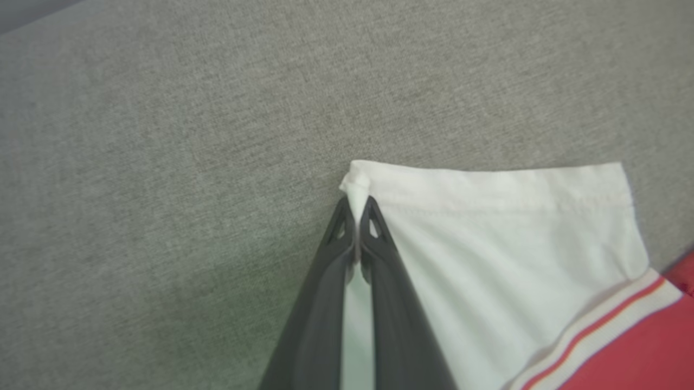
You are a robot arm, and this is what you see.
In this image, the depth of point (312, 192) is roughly 0.102 meters.
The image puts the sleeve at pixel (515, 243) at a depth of 0.107 meters.
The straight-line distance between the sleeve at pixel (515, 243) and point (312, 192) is 0.085 meters.
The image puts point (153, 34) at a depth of 0.107 meters.
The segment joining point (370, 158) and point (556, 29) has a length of 0.107 meters.
